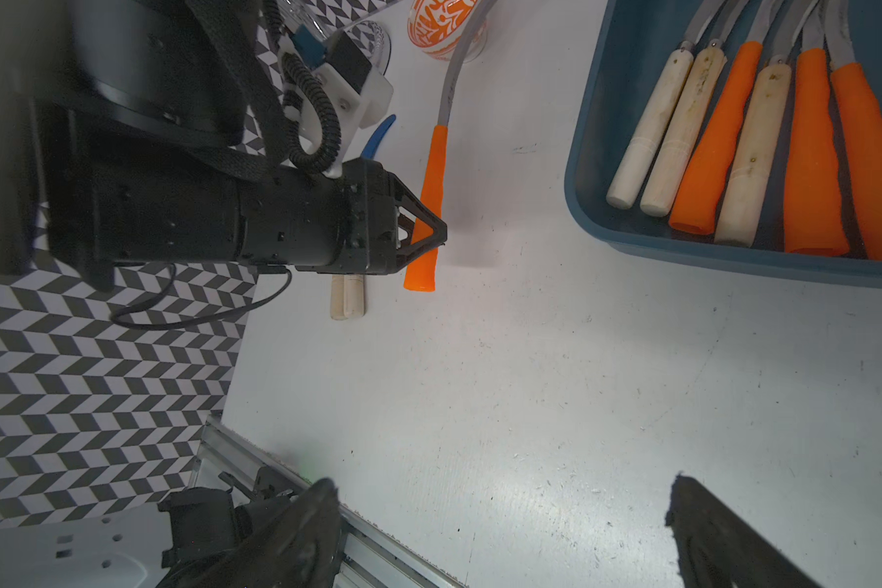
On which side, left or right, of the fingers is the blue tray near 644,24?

right

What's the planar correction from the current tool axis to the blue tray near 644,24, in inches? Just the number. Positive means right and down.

[5.8, -6.4]

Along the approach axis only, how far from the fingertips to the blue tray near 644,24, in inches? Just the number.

12.3

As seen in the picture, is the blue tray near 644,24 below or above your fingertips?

above

